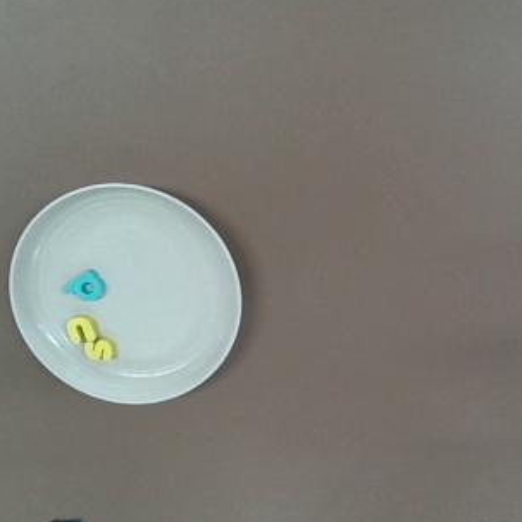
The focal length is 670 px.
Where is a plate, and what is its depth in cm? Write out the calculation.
Position in the image: (118, 255)
Edges: (11, 294), (240, 294)
Size in pixels = 240 - 11 = 229 px
Actual size ~ 19.6 cm
Distance = focal length * actual size / size in pixels = 670 * 19.6 / 229 = 57.3 cm
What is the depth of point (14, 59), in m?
0.534
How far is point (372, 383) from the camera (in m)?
0.624
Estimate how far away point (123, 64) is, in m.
0.537
